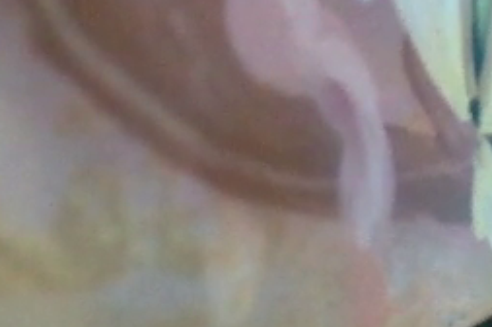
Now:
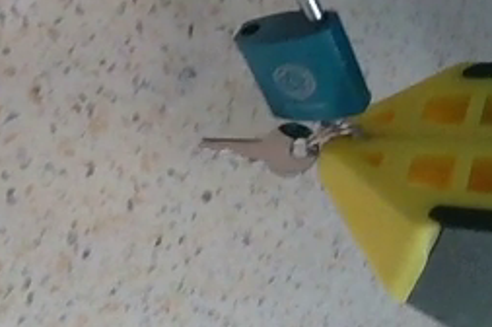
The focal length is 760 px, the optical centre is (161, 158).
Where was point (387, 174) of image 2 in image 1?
out of view
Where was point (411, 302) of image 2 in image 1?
out of view
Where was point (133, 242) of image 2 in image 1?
out of view
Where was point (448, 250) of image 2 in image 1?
out of view
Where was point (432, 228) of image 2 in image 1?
out of view
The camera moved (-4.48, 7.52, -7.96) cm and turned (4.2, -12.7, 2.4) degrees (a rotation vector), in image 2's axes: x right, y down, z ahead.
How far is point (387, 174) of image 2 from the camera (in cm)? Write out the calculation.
Match in image 1: out of view, so can't triangulate
Estimated depth ~ 17.2 cm
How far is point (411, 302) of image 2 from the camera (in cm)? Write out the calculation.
Match in image 1: out of view, so can't triangulate
Estimated depth ~ 17.9 cm
